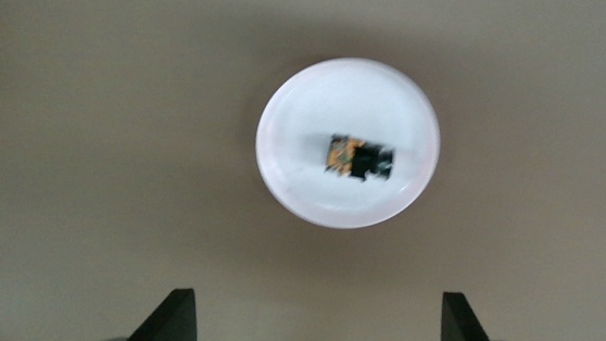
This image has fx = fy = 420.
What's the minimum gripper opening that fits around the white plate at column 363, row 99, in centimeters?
I'd say 18.7 centimeters.

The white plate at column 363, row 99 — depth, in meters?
Roughly 0.424 meters.

